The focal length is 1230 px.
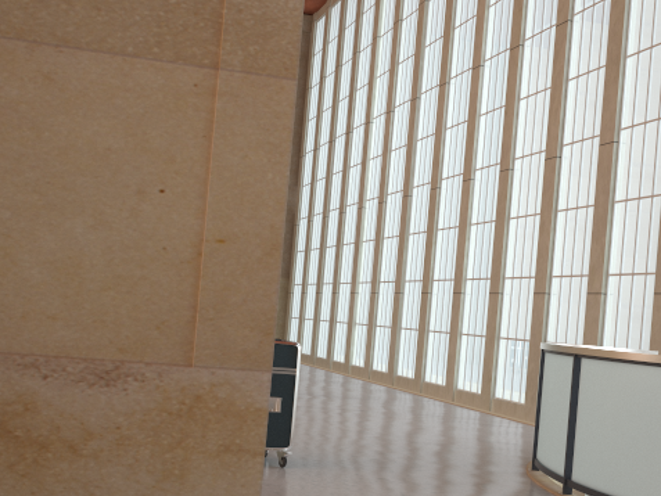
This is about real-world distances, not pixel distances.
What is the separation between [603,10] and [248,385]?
22924 millimetres

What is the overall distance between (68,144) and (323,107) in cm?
5200

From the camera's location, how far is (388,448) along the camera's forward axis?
18.2 meters

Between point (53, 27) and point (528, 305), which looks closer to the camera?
point (53, 27)

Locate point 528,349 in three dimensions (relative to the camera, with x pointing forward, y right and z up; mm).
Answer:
(31843, 5200, -2674)

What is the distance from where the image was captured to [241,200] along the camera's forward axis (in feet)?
28.5

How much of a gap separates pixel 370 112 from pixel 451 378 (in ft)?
53.5

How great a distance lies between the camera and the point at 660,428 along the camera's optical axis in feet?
39.9

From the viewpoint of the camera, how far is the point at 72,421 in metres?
8.38

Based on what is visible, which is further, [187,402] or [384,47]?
[384,47]

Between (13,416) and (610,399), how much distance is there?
7.09m

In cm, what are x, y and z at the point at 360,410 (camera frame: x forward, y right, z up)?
(2535, 63, -337)

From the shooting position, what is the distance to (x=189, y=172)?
28.4 ft

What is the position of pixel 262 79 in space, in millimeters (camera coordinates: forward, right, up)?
(8753, -466, 1175)

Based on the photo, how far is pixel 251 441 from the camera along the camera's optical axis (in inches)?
340

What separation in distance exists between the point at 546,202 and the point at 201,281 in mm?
23639

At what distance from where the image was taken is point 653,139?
26197mm

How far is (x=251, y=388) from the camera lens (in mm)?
8654

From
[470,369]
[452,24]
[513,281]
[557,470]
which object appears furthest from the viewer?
[452,24]

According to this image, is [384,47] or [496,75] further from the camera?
[384,47]

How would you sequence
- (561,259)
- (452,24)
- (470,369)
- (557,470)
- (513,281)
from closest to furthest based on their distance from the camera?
(557,470), (561,259), (513,281), (470,369), (452,24)

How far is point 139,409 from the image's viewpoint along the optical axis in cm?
848

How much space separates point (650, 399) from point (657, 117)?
14924 millimetres
